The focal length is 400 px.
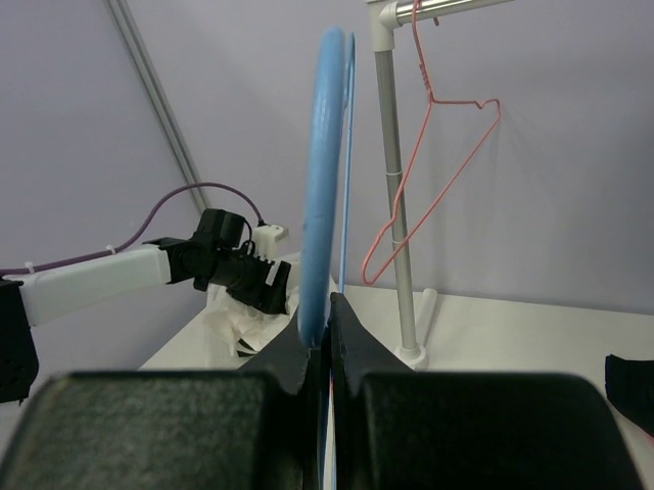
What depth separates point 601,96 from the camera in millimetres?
546

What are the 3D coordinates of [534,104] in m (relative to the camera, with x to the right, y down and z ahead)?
(0.301, -0.214, 0.587)

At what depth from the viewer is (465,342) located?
71.6cm

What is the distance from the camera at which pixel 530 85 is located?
1.891 feet

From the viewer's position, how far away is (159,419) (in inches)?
1.24

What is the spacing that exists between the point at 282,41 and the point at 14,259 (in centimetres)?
62.5

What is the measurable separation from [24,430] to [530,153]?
2.311ft

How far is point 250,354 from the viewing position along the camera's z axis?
2.656 feet

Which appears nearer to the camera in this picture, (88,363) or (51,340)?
(51,340)

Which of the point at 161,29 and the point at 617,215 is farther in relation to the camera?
the point at 161,29

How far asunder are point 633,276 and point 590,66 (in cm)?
34.8

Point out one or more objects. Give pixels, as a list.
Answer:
- blue hanger [325, 153]
- pink wire hanger [460, 105]

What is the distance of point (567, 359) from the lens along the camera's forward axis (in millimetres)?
631

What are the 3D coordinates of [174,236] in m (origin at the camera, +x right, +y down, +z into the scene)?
(-0.394, -0.033, 1.004)

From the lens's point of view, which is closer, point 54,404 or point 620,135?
point 54,404

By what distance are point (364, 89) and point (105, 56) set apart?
0.563 m

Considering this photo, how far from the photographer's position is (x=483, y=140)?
2.127 feet

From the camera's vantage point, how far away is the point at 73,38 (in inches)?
30.56
